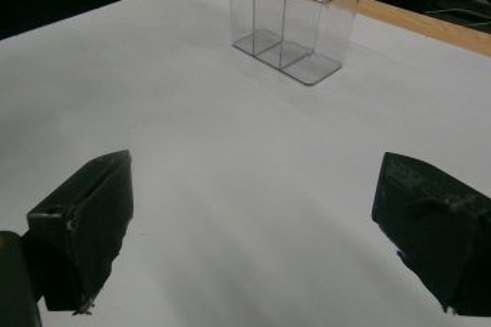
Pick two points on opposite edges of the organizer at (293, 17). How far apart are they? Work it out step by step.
Actual span ≈ 13.3 cm
Edges: (231, 33), (349, 33)
Apparent span = 349 - 231 = 118 px
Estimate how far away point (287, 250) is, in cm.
20.7
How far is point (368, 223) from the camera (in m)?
0.22
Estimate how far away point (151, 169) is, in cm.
26.2
